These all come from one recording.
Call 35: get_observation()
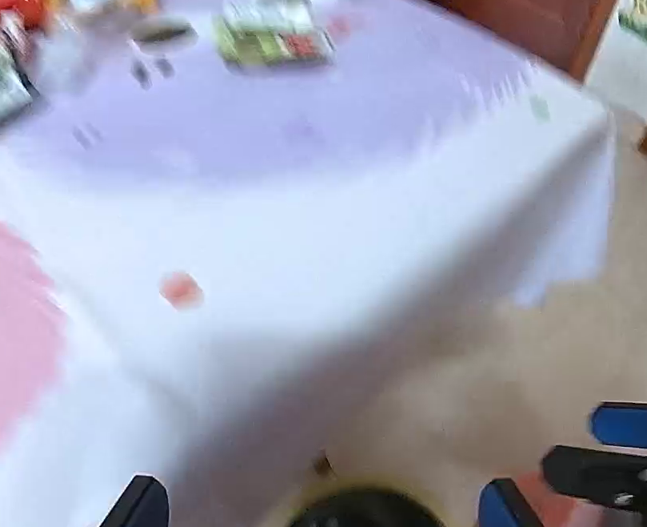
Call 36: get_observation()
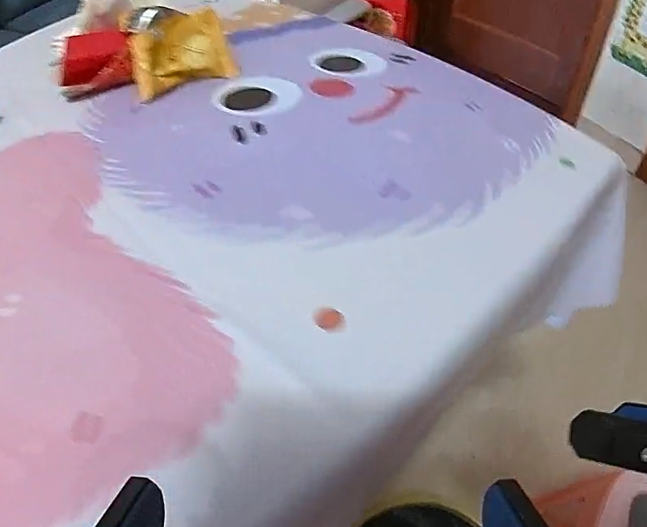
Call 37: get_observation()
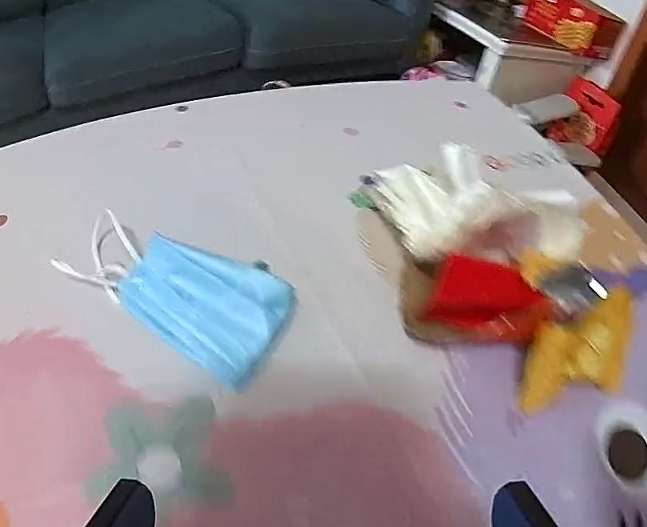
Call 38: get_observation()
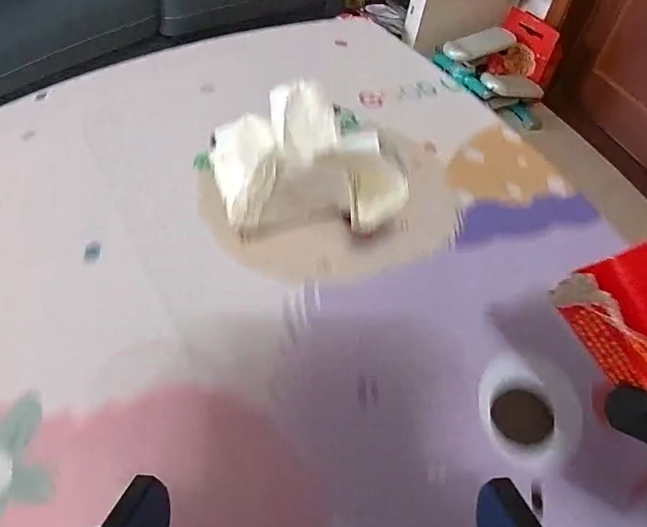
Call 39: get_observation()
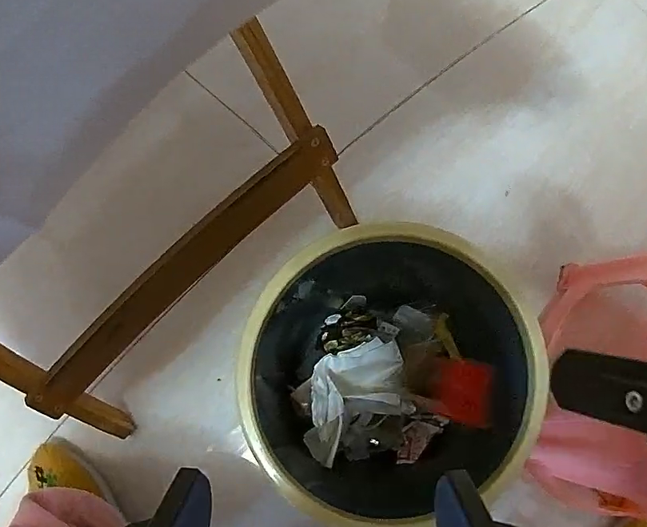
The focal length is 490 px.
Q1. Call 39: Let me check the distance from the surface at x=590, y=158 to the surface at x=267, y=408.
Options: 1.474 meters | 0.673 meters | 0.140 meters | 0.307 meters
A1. 0.673 meters

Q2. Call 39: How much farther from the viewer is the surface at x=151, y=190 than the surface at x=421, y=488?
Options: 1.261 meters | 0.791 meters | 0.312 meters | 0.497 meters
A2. 0.312 meters

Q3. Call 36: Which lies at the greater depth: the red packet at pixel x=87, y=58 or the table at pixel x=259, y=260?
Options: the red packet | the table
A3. the red packet

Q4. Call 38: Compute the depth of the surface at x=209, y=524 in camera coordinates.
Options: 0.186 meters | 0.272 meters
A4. 0.186 meters

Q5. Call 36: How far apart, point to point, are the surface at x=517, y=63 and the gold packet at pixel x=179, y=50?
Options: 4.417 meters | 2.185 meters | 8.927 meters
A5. 2.185 meters

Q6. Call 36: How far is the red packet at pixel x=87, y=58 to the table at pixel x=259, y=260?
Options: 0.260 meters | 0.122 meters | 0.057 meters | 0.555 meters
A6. 0.260 meters

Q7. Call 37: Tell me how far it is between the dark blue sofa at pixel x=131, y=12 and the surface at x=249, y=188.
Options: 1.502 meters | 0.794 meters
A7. 1.502 meters

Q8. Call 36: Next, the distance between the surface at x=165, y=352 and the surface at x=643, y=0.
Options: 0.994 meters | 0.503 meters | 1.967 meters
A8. 1.967 meters

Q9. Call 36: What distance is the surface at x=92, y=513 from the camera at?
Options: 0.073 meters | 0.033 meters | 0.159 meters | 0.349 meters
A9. 0.159 meters

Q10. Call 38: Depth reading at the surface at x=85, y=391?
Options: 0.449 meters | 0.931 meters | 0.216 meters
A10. 0.216 meters

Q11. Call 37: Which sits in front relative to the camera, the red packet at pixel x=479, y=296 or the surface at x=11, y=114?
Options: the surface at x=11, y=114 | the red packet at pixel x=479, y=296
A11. the red packet at pixel x=479, y=296

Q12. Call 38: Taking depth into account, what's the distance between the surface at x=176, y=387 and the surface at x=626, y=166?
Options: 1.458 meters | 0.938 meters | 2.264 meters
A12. 2.264 meters

